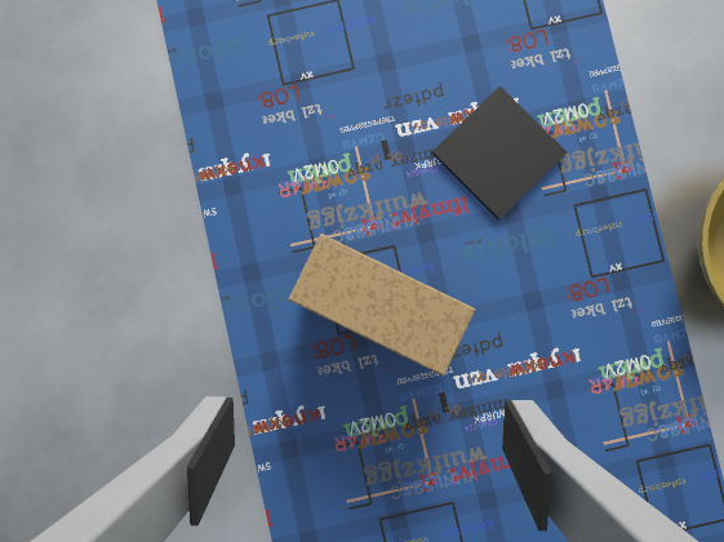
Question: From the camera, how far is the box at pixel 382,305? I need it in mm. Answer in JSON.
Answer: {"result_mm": 273}

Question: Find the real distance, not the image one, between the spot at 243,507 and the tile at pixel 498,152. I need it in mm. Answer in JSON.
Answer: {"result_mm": 255}

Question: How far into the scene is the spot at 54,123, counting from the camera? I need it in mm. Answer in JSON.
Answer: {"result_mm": 347}

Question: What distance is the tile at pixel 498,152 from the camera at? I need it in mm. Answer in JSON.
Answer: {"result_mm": 340}

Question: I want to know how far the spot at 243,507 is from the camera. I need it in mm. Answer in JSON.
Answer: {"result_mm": 341}

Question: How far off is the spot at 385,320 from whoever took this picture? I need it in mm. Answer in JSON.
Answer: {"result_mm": 273}

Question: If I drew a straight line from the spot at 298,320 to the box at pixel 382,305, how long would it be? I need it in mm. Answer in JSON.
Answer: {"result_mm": 84}

